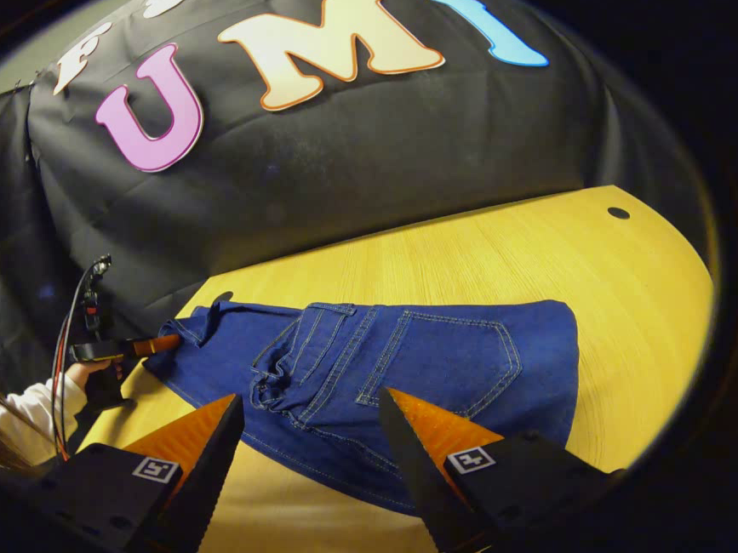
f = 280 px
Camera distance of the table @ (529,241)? ~15.7 inches
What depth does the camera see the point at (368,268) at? ~18.8 inches
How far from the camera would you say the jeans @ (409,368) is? ~9.1 inches
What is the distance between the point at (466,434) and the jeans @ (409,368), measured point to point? ~5.6 inches
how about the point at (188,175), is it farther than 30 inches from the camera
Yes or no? No
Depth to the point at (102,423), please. ~9.2 inches
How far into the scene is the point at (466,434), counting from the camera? ~3.6 inches
